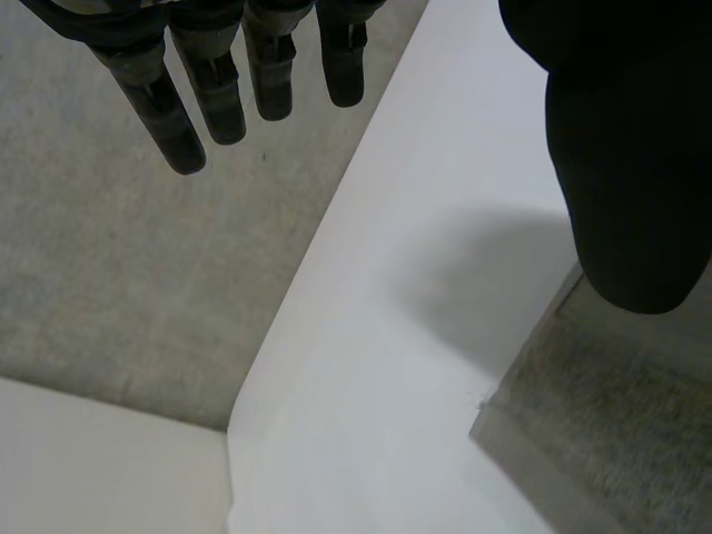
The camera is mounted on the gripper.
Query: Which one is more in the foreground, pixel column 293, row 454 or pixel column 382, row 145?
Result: Pixel column 293, row 454.
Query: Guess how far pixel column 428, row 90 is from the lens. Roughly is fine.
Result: Approximately 43 cm.
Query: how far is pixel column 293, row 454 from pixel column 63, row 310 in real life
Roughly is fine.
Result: Approximately 34 cm.
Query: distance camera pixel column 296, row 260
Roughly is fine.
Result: Approximately 58 cm.
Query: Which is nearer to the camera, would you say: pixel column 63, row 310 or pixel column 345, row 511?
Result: Pixel column 345, row 511.
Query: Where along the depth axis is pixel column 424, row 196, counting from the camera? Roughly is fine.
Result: Approximately 35 cm.
